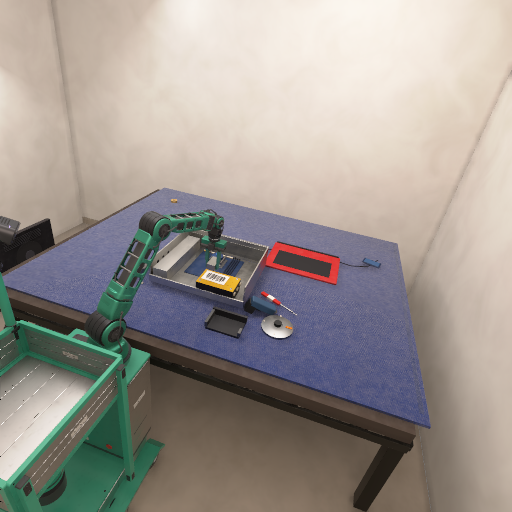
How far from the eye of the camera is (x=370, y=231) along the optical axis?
3.08 m

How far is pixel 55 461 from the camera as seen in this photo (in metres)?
0.97

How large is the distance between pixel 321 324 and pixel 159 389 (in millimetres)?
1209

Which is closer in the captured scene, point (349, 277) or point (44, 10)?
point (349, 277)

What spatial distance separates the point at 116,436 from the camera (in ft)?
5.00

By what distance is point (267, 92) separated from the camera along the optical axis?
278.5 cm

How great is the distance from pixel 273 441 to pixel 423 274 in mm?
1951

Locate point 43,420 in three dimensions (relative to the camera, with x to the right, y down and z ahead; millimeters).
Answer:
(-719, 556, 1118)

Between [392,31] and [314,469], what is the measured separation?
9.669 ft

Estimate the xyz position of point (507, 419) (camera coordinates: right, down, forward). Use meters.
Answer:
(1.067, 0.694, 1.403)

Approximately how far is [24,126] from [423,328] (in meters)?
3.88

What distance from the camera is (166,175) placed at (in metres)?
3.42

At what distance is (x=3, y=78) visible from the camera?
2.73 m

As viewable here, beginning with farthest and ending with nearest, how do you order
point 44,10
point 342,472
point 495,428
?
point 44,10 > point 342,472 > point 495,428

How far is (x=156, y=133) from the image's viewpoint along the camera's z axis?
10.631ft

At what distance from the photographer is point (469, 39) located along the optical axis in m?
2.27

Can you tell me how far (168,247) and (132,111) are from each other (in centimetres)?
190.2

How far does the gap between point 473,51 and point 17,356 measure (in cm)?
320.4

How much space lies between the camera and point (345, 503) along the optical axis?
70.24 inches

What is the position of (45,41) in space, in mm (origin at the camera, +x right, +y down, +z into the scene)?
(-1905, -1941, 2992)

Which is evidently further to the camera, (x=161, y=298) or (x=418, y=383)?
(x=161, y=298)

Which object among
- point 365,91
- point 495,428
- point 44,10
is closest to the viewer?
point 495,428
